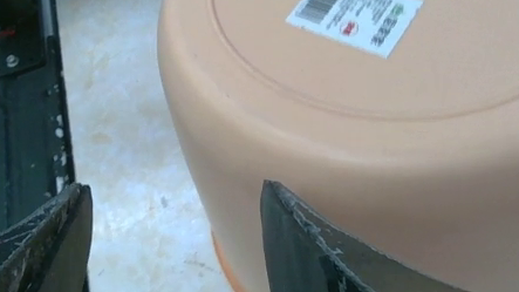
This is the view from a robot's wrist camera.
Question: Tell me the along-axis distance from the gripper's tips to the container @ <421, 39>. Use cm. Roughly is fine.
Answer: 6

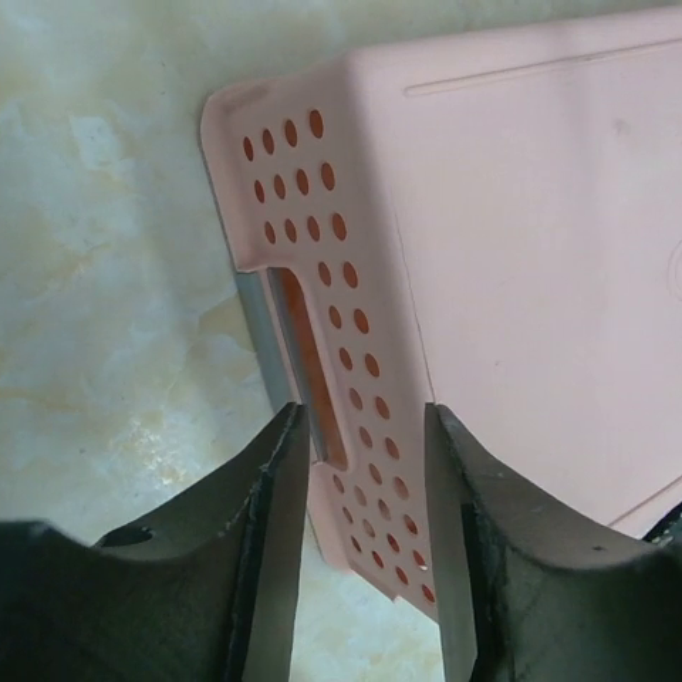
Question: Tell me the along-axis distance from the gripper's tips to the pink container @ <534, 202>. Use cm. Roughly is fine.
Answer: 7

